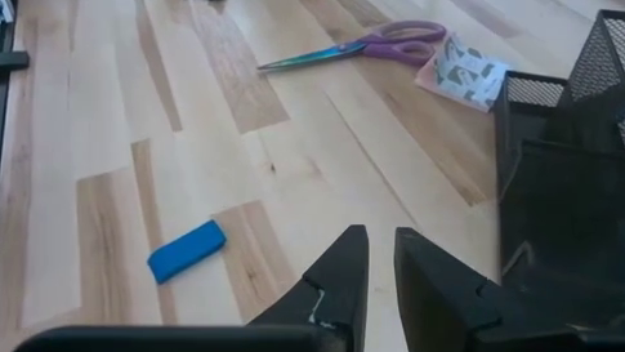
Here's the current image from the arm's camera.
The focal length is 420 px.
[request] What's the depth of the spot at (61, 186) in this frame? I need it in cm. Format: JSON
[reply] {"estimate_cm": 33.4}
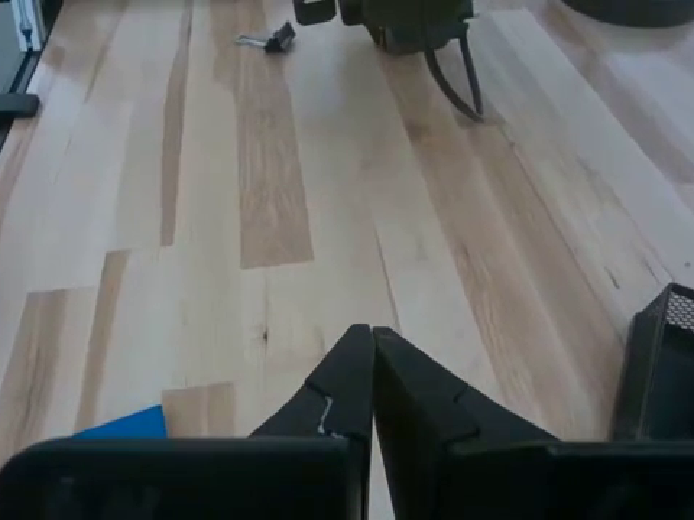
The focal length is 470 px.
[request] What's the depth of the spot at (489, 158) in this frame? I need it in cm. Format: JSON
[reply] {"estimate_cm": 36.1}
